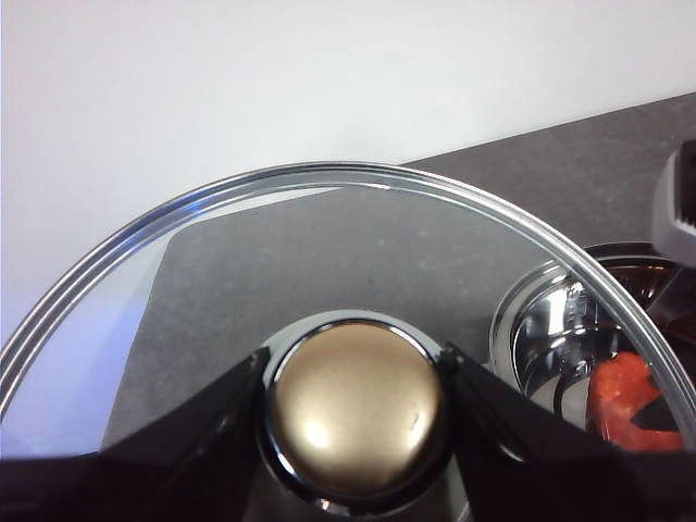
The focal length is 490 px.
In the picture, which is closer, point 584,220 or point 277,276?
point 584,220

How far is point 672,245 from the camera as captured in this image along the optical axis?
213mm

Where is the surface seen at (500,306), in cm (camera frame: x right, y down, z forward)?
(12.2, 3.8, 41.8)

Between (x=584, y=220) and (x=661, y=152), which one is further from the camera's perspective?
(x=661, y=152)

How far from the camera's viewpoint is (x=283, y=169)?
195mm

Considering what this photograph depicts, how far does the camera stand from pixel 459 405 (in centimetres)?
11.6

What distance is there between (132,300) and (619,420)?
2.318 feet

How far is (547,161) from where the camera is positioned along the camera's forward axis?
0.795 m

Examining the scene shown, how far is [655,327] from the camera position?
0.563 feet

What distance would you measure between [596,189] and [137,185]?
73.2cm

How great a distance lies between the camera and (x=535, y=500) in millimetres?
83

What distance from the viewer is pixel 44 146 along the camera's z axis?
786mm

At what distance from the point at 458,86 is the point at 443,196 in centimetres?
66.1

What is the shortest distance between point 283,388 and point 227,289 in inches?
25.74

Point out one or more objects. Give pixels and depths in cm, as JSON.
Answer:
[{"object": "lid", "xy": [327, 250], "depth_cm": 75.4}]

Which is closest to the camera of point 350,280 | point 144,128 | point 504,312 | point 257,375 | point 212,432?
point 212,432

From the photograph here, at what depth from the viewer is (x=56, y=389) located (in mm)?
737

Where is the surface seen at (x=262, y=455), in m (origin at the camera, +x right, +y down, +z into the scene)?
(-0.020, 0.042, 0.108)
